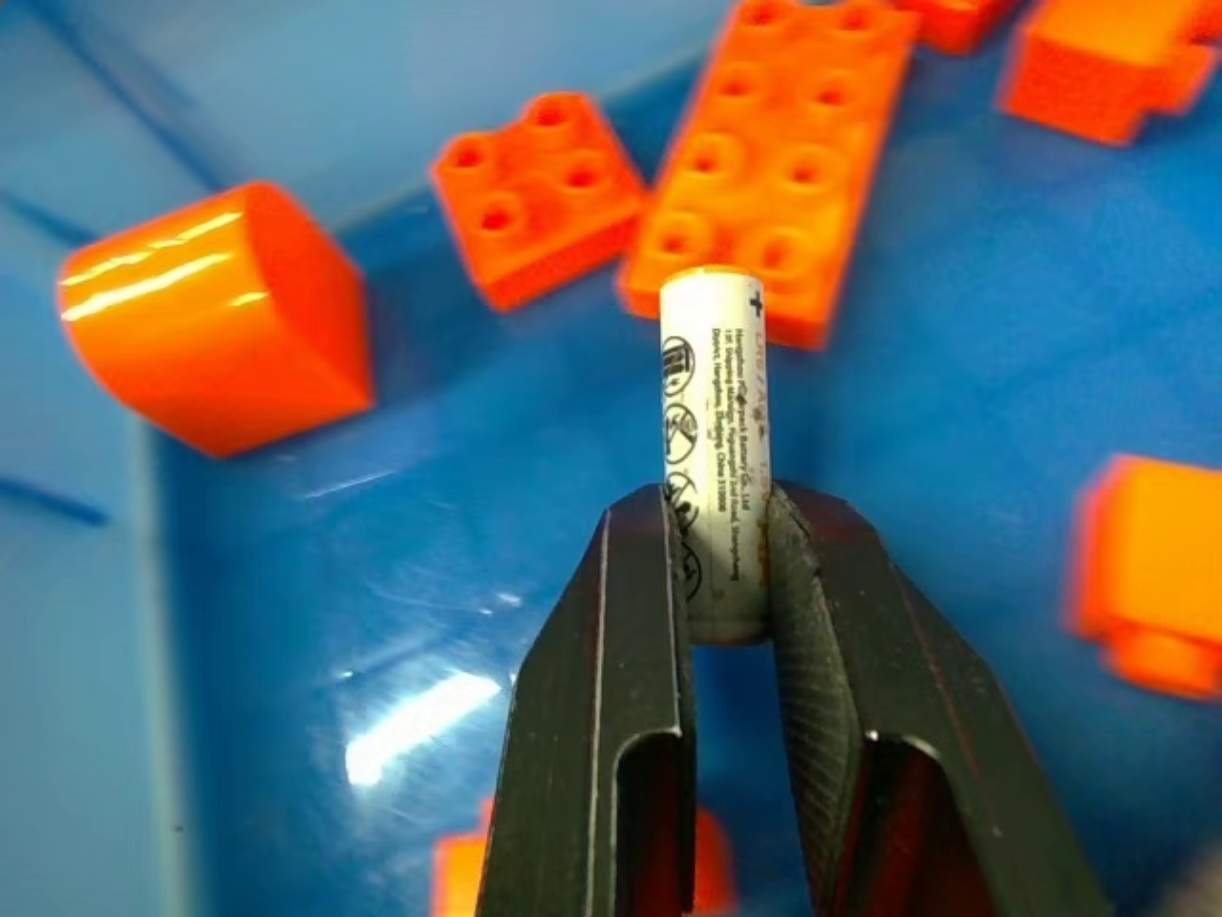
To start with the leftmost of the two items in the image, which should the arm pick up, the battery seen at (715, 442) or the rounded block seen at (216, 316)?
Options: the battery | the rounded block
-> the rounded block
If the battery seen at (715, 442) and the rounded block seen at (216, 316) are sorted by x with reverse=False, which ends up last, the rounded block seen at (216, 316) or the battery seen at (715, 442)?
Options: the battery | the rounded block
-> the battery
